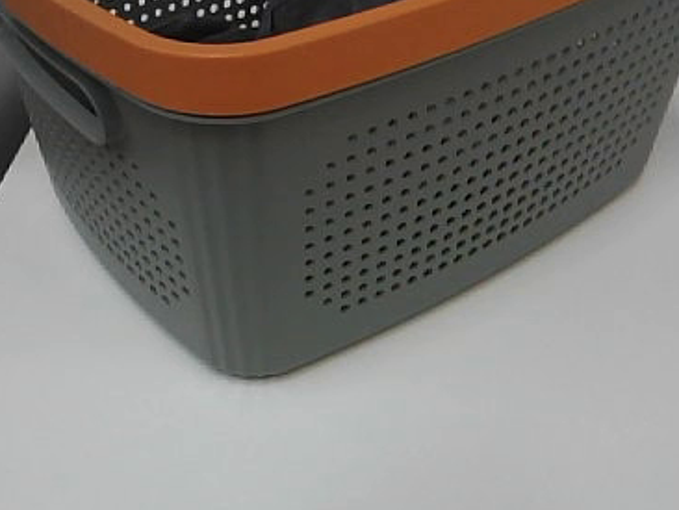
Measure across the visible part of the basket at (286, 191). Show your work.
Real size ≈ 34.9 cm
Edge pixels: (51, 172), (639, 172)
Size in the image = 639 - 51 = 588 px
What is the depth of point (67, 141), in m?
0.45
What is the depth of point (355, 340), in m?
0.48
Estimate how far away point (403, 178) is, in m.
0.41
